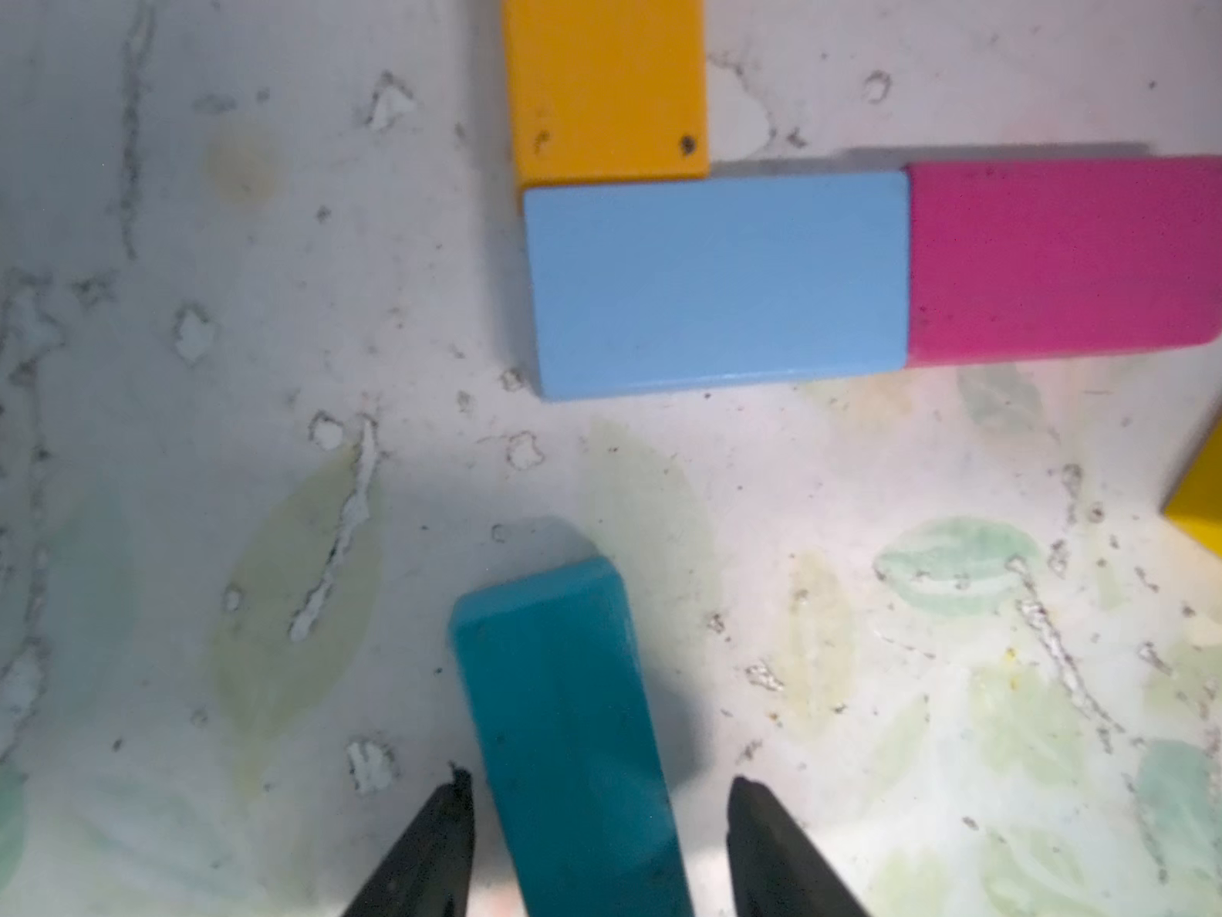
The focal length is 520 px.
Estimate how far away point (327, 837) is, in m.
0.098
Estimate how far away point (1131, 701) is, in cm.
11.4
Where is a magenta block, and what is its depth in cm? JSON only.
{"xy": [1070, 258], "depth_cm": 8.3}
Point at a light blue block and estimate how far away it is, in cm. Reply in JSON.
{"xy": [746, 278], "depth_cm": 7.8}
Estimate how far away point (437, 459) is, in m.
0.091
